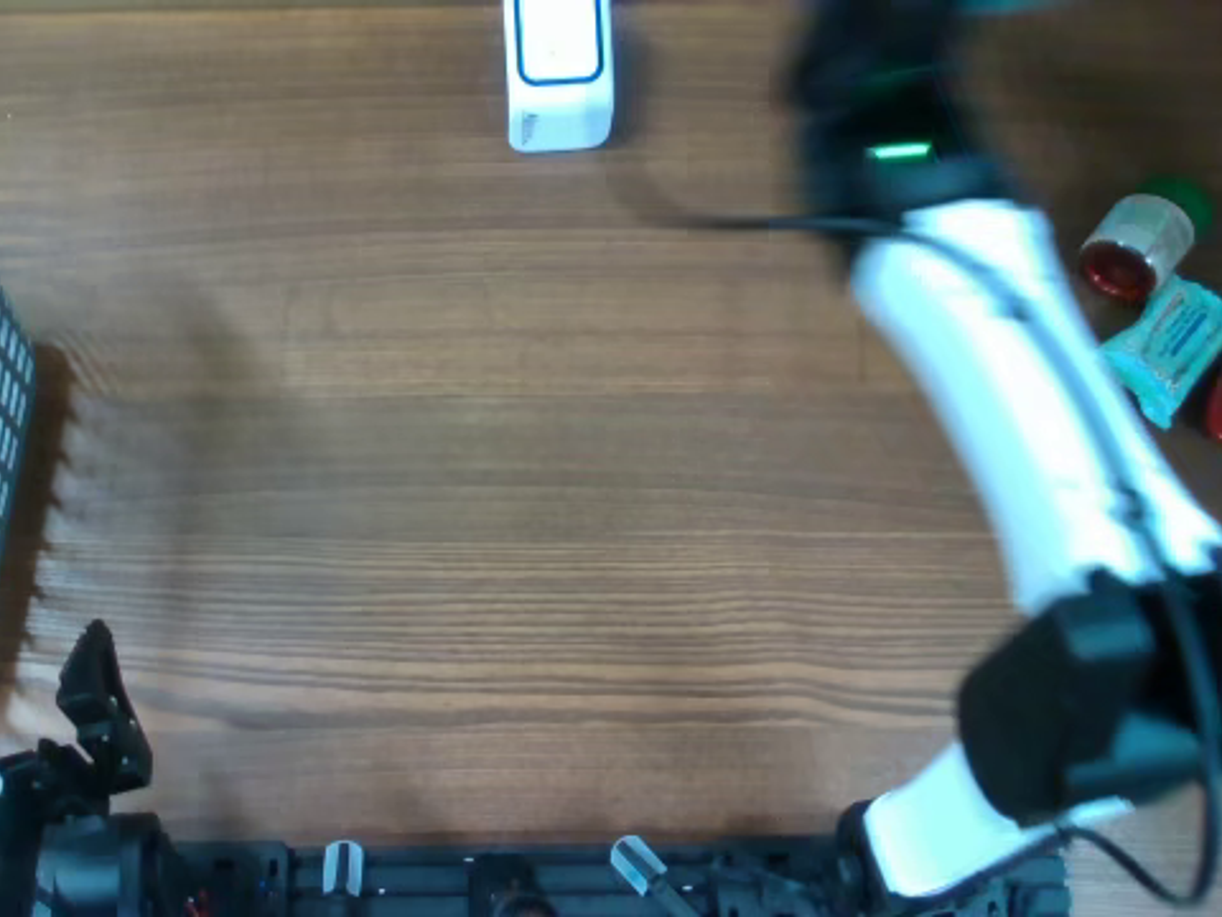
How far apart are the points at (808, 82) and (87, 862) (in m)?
0.59
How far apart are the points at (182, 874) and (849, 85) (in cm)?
60.1
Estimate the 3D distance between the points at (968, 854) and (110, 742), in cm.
43.1
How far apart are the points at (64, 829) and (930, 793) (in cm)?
43.6
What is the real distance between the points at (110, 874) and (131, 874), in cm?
1.2
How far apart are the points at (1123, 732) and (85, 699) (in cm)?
44.7
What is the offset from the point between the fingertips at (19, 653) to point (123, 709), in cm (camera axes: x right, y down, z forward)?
6.4, 2.4, -2.8
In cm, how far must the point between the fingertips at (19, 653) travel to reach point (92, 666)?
7.8
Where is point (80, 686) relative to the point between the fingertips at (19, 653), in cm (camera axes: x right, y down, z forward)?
5.5, 0.4, -7.2
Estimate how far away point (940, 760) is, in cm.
57.4
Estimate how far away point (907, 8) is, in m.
0.48
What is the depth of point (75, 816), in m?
0.56
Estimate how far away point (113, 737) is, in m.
0.56
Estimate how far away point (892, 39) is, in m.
0.49
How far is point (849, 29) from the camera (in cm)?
52.0
